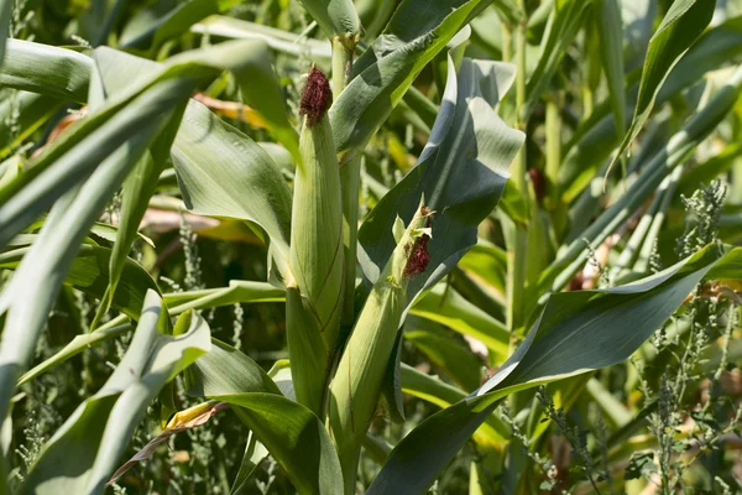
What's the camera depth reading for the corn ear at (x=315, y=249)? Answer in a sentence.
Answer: The corn ear at (x=315, y=249) sits about 1.139 m away.
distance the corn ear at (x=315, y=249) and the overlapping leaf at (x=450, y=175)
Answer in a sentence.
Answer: It's about 0.175 m.
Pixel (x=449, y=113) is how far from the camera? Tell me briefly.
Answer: Somewhere near 1.253 m.
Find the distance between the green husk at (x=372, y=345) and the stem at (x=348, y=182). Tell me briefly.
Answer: Best guess: 0.140 m.
